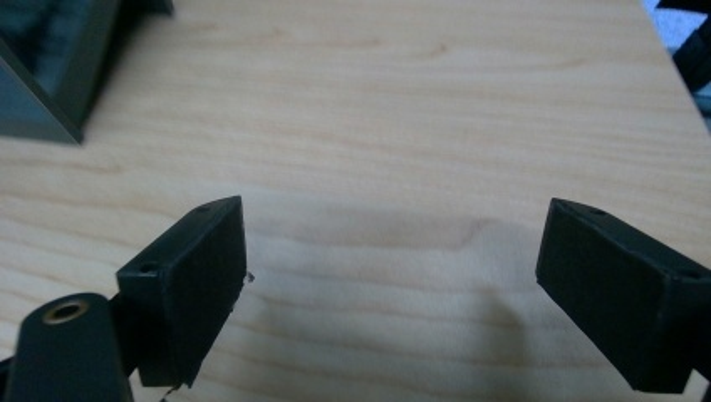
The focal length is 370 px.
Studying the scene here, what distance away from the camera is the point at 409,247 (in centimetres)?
11.8

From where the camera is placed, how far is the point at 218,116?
0.15 metres

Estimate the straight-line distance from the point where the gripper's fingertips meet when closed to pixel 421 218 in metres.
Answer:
0.02

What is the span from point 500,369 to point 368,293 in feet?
0.14

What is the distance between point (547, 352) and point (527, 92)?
0.11 m

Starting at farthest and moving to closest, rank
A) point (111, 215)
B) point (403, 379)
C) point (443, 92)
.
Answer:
1. point (443, 92)
2. point (111, 215)
3. point (403, 379)

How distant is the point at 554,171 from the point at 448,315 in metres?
0.07

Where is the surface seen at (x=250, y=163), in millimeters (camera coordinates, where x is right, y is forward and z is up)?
(-39, 136, 14)

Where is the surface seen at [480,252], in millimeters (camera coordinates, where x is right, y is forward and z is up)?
(40, 117, -17)

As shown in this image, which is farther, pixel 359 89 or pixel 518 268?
pixel 359 89

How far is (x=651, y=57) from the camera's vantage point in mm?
170

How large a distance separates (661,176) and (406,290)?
0.10 metres

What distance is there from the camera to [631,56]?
171 millimetres

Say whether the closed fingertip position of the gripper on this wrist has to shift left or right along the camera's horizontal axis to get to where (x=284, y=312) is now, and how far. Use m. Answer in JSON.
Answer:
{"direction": "left", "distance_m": 0.030}

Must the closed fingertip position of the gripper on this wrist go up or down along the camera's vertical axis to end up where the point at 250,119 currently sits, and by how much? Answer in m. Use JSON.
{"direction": "up", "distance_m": 0.040}

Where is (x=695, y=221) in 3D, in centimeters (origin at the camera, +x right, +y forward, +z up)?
(11.5, 12.3, -0.7)

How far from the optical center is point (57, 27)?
0.448ft

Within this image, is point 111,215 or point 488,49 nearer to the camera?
point 111,215

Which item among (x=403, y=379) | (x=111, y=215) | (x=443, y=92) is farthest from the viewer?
(x=443, y=92)

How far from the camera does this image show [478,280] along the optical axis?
0.11m

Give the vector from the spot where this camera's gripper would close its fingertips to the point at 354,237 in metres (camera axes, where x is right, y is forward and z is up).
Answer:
(-0.009, 0.008, -0.005)

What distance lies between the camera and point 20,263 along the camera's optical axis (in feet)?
0.38

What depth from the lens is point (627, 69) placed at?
165 millimetres

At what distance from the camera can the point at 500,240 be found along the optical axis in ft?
0.39

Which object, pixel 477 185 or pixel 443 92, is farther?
pixel 443 92

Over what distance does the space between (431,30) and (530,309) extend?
138 millimetres

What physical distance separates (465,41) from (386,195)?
3.89 inches
